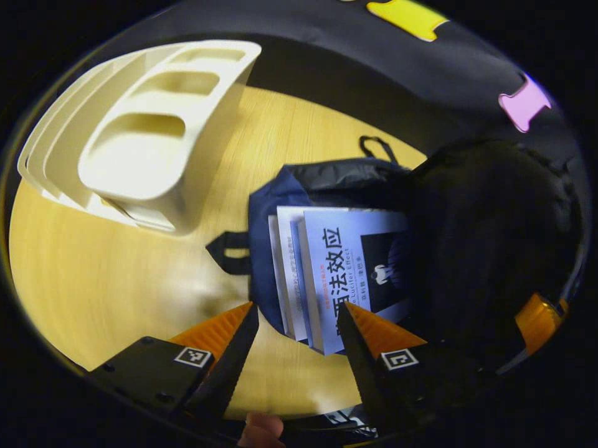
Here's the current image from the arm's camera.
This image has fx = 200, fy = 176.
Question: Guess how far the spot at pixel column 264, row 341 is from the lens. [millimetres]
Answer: 224 millimetres

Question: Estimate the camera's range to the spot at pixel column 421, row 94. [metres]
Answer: 0.258 metres

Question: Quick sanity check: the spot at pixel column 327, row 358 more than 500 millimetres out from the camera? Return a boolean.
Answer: False

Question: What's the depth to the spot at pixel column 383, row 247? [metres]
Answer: 0.215 metres

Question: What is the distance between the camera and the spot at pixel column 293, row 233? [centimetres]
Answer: 20.5 centimetres

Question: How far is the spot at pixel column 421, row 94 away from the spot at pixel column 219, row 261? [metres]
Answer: 0.503 metres

